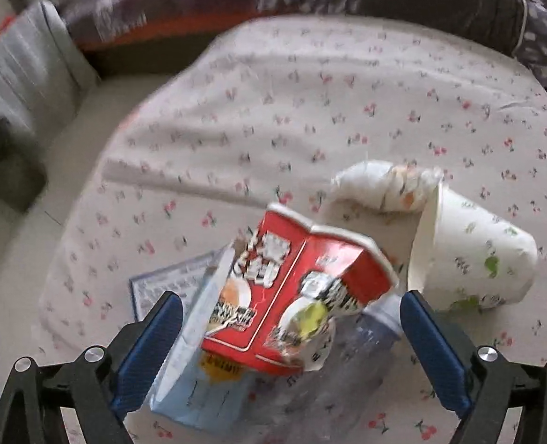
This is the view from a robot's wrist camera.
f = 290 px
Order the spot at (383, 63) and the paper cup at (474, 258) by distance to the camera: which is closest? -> paper cup at (474, 258)
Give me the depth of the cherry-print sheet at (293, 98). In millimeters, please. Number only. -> 288
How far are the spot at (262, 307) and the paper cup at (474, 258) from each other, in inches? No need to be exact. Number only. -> 5
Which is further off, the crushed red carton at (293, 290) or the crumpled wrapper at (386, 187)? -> crumpled wrapper
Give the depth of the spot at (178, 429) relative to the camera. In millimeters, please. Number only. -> 173
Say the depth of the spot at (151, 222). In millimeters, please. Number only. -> 257
